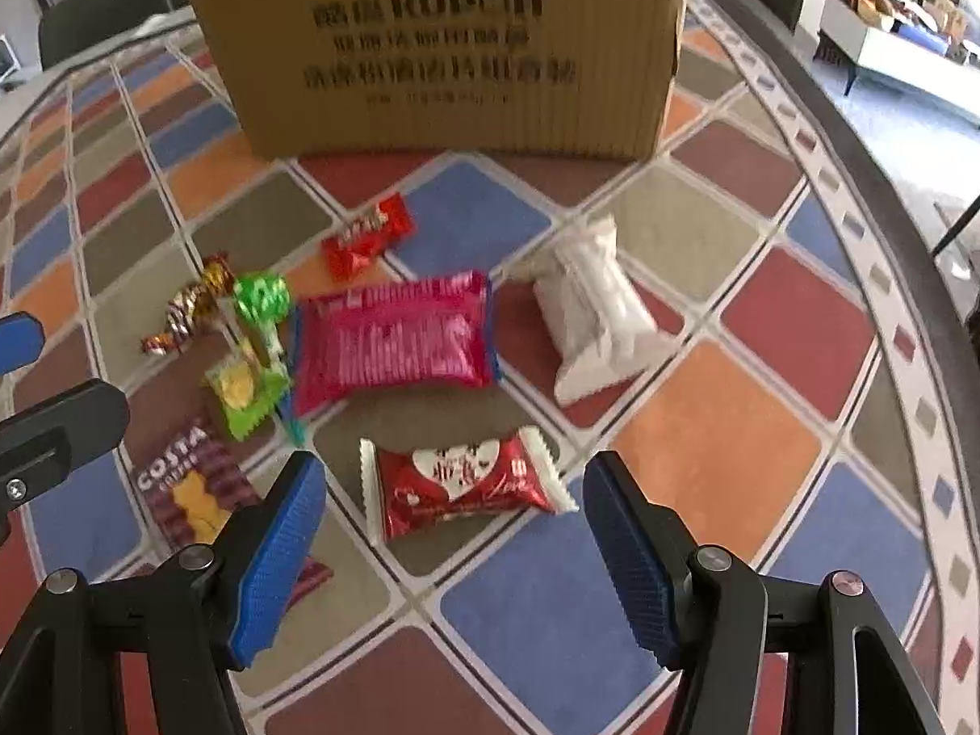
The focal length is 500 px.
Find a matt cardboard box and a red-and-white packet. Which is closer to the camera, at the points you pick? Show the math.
Matt cardboard box: at (503, 3), depth ~ 17.5 cm
Red-and-white packet: at (408, 492), depth ~ 14.2 cm
Compare the depths: 14.2 < 17.5
Closer: red-and-white packet
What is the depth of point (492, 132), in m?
0.238
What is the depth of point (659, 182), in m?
0.230
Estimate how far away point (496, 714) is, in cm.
11.5
